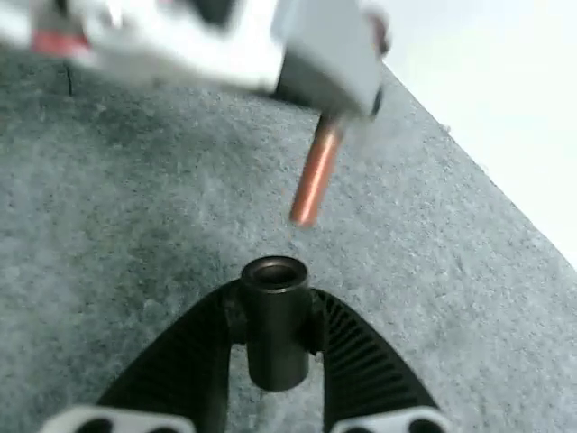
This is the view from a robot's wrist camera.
The surface at (536, 46) or the surface at (433, 311): which one is farther away from the camera?
=> surface at (536, 46)
Depth to the surface at (243, 144), please. Measure in cm. Round it.
=> 29
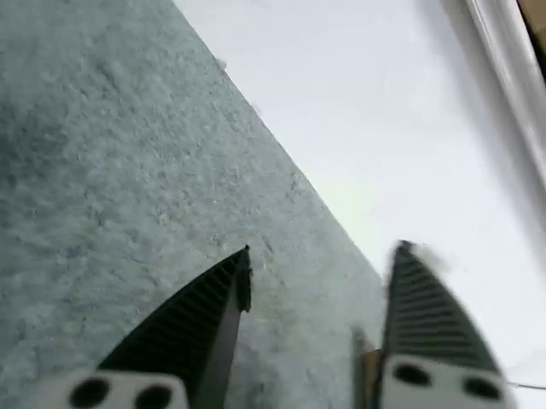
The surface at (270, 257) or the surface at (162, 129): which one is farther away from the camera?
=> surface at (270, 257)
Depth to the surface at (469, 17), please. Measure in cm. Round it.
=> 37
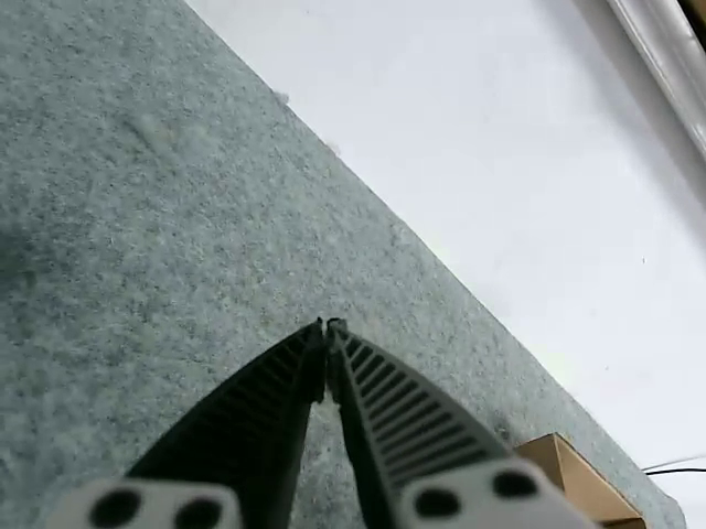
The surface at (557, 227) or the surface at (329, 287): which one is farther away from the camera?
=> surface at (557, 227)
Depth to the surface at (482, 273), please. Measure in cm. Round it.
=> 51
